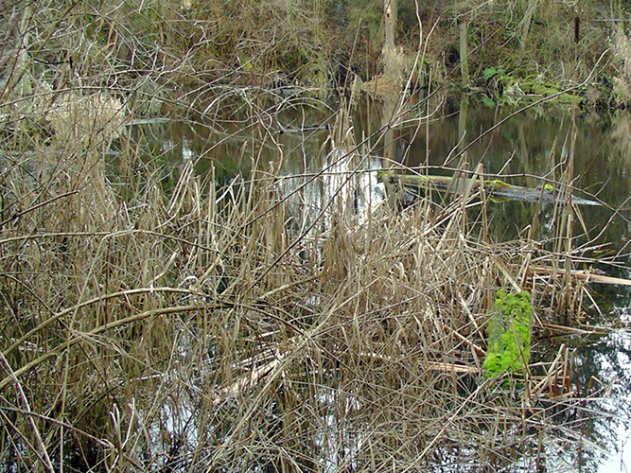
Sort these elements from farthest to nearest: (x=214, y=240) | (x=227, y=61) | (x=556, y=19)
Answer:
(x=556, y=19) > (x=227, y=61) > (x=214, y=240)

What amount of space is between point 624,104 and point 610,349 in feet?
47.8

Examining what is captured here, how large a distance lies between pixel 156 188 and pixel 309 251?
0.43 m

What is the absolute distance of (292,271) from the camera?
11.7 ft

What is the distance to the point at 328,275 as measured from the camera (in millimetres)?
3637

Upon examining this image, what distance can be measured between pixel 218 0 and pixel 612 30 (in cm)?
1591

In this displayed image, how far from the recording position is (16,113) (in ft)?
9.56

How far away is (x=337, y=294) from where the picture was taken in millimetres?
3479

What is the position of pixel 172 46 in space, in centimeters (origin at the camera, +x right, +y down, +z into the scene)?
(-44, -59, 436)

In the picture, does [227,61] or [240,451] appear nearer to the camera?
[240,451]

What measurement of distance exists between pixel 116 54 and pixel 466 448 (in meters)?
1.35

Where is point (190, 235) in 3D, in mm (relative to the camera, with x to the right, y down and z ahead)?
(-329, -4, 3698)

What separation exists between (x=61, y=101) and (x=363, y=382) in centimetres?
97

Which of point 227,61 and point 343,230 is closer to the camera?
point 343,230

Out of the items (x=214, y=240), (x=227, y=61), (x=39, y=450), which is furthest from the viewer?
(x=227, y=61)

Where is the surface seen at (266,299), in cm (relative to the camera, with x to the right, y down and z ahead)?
(-12, 15, 336)

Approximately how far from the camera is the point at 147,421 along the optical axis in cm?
307

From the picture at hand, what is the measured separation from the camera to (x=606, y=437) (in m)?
4.15

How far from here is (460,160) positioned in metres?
4.12

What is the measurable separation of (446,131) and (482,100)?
5.63m

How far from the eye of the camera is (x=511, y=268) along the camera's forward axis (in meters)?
5.44

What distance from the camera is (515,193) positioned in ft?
28.0
